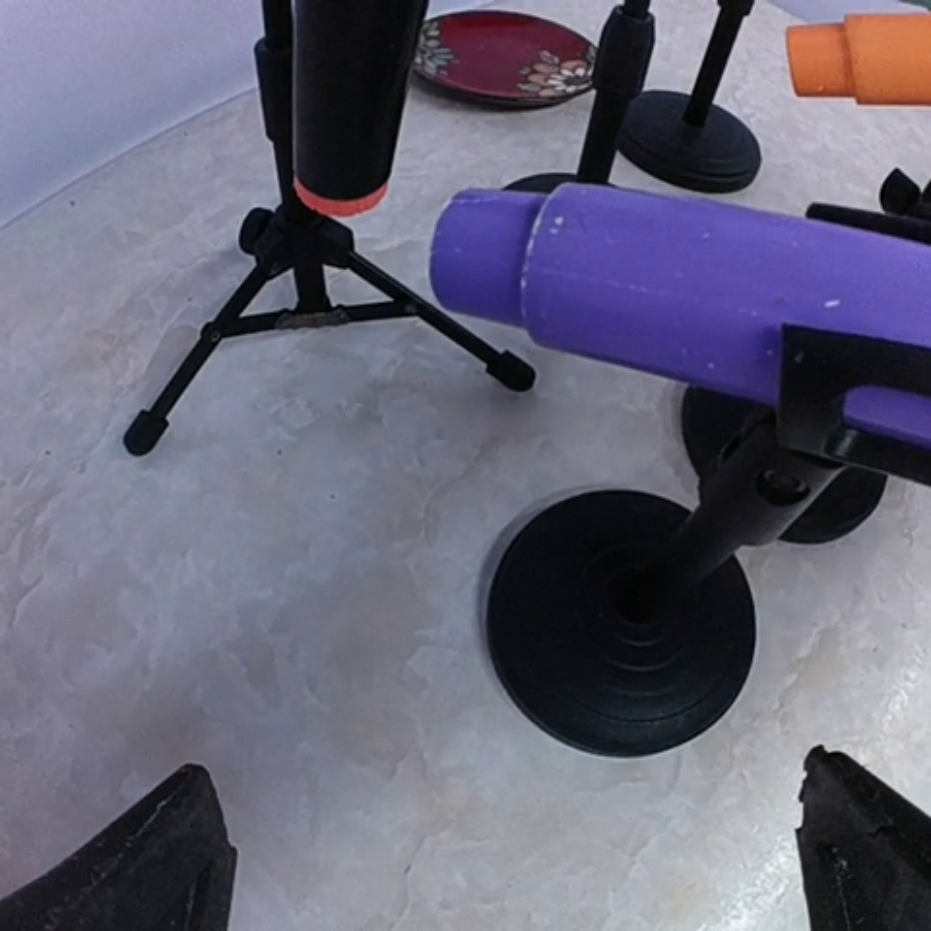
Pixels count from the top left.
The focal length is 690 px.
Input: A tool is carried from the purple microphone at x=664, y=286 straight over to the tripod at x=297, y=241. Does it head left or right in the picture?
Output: left
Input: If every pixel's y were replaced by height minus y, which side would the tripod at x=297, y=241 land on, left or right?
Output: left
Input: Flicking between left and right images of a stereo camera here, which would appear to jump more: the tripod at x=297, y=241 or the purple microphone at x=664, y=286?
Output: the purple microphone
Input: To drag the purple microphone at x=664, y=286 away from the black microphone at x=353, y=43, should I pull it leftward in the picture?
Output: no
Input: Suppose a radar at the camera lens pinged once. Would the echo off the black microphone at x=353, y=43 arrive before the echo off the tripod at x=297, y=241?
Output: yes
